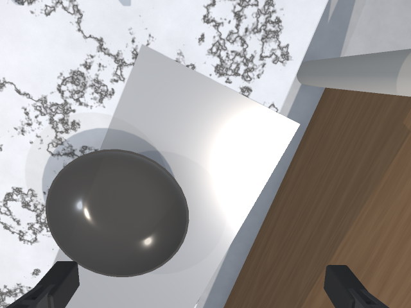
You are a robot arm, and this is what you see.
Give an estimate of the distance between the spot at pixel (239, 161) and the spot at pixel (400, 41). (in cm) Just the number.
103.8

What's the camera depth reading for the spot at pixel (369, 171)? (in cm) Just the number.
70.2

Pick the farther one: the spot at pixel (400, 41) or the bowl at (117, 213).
spot at pixel (400, 41)

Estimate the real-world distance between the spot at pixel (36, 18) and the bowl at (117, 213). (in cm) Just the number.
25.7

